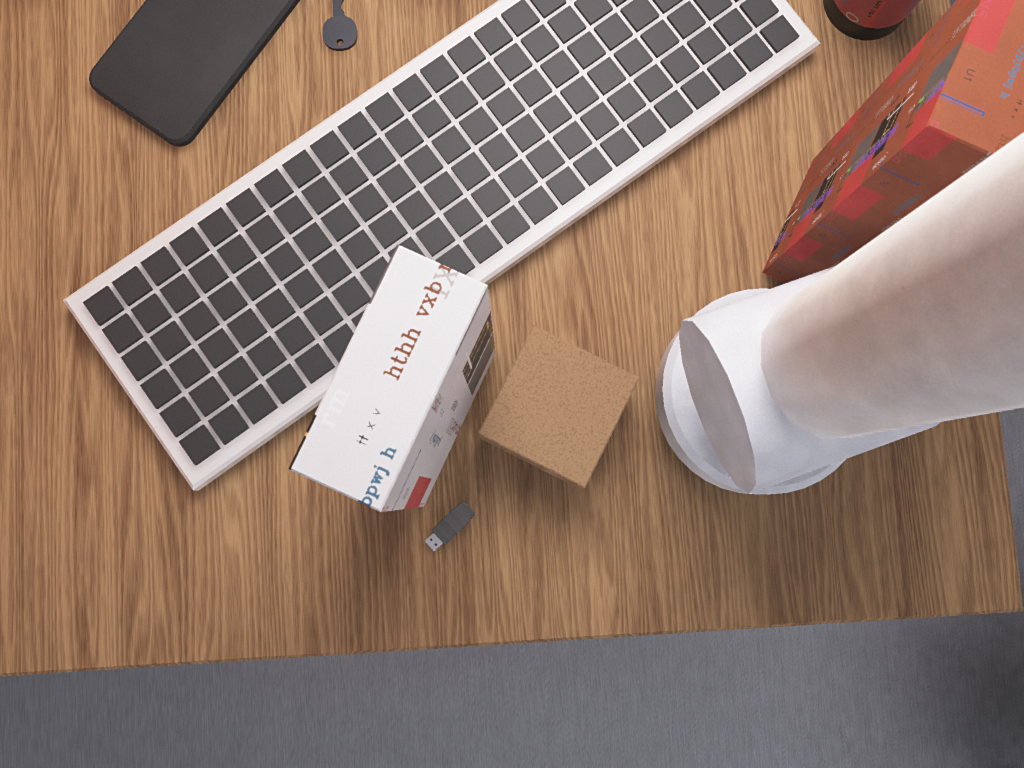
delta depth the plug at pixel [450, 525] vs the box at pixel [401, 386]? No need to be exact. Depth-wise, the plug at pixel [450, 525] exceeds the box at pixel [401, 386] by 6 in.
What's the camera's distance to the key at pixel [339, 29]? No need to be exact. The key at pixel [339, 29] is at a depth of 22 in.
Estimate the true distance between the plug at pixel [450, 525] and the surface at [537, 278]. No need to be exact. distance from the plug at pixel [450, 525] to the surface at [537, 278] is roughly 6 in
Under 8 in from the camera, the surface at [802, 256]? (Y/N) N
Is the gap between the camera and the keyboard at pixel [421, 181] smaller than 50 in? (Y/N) Y
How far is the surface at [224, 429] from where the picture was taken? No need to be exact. Relative to the camera, the surface at [224, 429] sits at a depth of 21 in.
